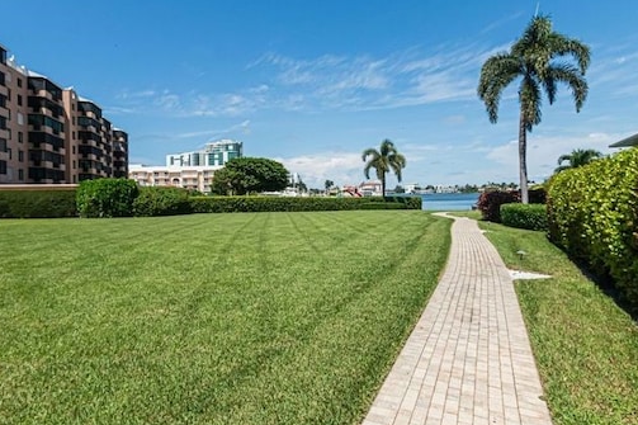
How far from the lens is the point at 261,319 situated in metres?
5.13

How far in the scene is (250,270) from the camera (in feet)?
26.7

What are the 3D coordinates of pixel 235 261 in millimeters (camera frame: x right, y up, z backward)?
(-2002, -1170, -9108)

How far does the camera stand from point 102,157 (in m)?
68.6

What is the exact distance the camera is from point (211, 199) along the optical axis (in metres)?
35.5

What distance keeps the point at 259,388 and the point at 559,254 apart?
10.5 meters

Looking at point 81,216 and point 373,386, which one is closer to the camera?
point 373,386

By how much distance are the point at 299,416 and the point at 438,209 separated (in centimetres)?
4029

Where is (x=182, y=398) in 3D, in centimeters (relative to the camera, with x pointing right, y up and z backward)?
(-113, -152, -317)

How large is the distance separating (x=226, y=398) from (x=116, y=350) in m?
1.71

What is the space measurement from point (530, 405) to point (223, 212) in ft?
110

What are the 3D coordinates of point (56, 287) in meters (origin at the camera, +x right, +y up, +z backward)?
(-4.56, -1.29, -6.61)

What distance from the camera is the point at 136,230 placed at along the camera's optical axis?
16216mm

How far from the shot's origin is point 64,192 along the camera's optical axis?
1029 inches

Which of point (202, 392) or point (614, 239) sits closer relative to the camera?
point (202, 392)

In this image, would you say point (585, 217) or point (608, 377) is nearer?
point (608, 377)

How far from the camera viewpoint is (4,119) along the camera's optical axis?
40.1 metres

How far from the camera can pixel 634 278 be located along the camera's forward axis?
5492mm

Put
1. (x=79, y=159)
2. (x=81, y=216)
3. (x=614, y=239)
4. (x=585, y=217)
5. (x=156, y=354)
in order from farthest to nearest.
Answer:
(x=79, y=159), (x=81, y=216), (x=585, y=217), (x=614, y=239), (x=156, y=354)

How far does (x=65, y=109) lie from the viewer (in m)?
56.3

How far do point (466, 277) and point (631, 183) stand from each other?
3452 millimetres

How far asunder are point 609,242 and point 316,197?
3505 cm

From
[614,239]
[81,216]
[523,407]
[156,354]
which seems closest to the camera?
[523,407]
